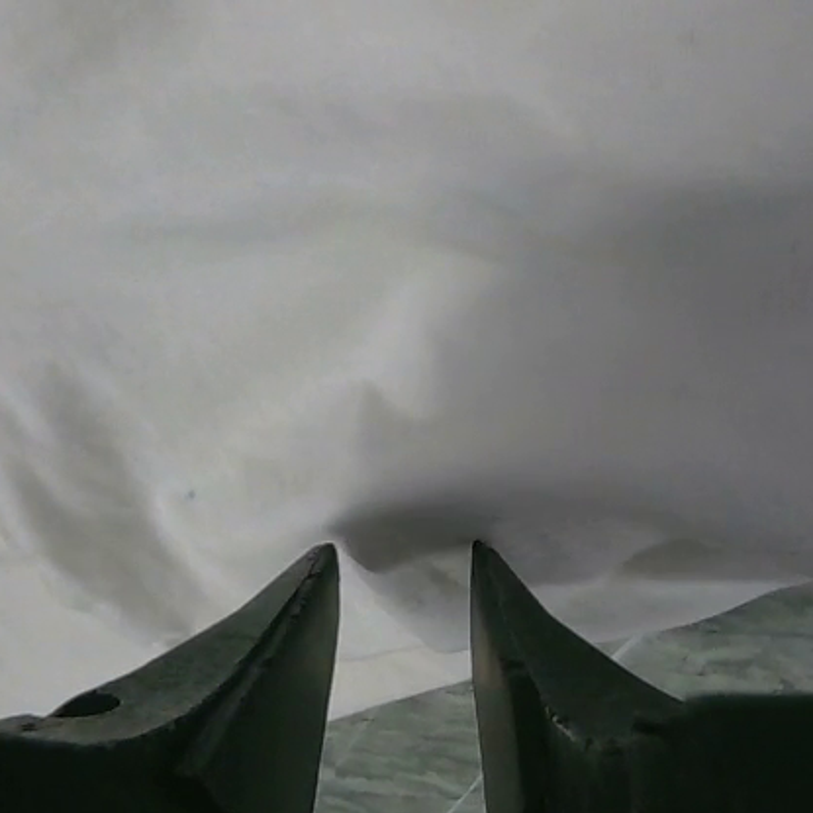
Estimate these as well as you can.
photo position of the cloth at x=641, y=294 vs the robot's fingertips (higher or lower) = higher
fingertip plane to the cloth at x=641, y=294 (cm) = 1.5
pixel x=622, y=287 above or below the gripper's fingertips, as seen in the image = above
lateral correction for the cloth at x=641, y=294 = right
